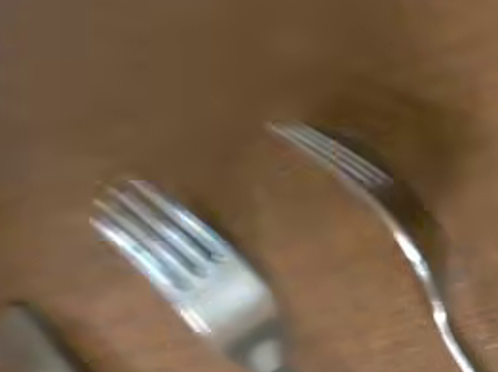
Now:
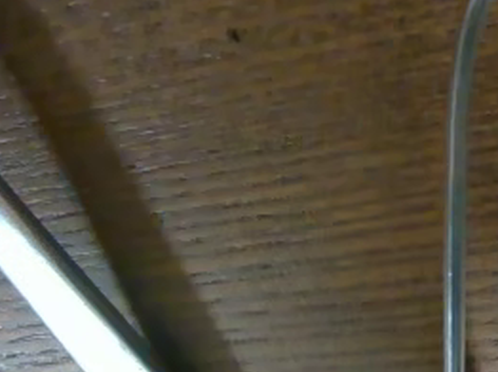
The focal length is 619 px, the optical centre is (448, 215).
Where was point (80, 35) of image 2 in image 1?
[338, 343]
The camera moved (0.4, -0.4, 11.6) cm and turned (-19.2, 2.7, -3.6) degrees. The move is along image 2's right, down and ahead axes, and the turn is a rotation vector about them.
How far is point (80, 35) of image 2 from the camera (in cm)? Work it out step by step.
In image 1: (338, 343)
Lens distortion: small
Corrected for the turn = (338, 343) rotated by (19.2, -2.7, 3.6) degrees = (307, 126)
Disparity in x = 307 − 80 = 227 px
Pixels from centre = 307 − 448 = -141 px
Depth = (focal length × move right − pixels from centre × move ahead) ÷ disparity = (619 × 0.4 − (-141) × 11.6) ÷ 227 = (247.6 − (-1635.6)) ÷ 227 = 1883.2 ÷ 227 = 8.3 cm
